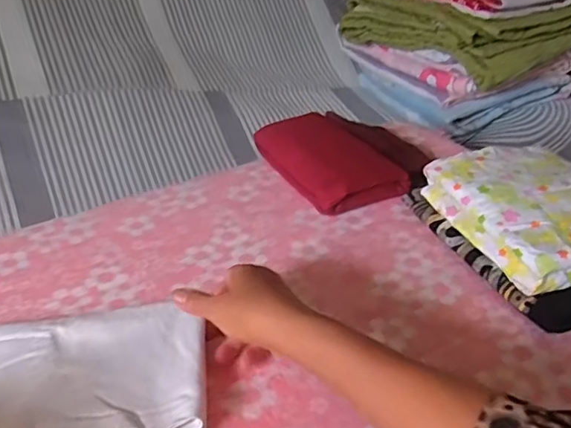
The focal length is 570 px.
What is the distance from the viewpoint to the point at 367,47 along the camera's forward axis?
1383mm

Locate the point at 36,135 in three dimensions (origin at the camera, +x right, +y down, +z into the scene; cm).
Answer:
(-50.2, -15.8, 116.5)

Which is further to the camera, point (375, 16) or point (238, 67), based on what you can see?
point (238, 67)

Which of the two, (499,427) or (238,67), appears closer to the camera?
(499,427)

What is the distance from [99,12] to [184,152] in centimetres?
45.7

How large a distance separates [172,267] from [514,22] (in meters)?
0.853

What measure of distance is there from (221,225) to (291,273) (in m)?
0.133

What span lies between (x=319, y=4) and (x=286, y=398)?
1.343 m

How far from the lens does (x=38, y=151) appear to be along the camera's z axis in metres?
1.156

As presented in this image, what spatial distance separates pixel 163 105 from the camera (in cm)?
129.0

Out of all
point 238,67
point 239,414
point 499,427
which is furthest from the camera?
point 238,67

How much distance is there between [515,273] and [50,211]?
889mm

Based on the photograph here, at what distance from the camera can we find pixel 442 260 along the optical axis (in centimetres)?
62.4

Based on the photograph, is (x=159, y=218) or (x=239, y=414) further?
(x=159, y=218)

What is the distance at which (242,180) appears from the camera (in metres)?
0.810

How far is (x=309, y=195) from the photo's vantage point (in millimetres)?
736

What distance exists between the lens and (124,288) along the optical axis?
0.615m

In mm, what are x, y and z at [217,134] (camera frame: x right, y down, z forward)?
(-153, -178, 1288)

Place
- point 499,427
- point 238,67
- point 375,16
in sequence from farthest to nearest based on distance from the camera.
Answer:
point 238,67, point 375,16, point 499,427

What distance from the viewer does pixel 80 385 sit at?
0.490m

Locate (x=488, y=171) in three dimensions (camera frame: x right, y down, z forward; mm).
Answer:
(228, -48, 636)

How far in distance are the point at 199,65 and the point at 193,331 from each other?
102.8cm

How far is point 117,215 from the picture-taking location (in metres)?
0.748
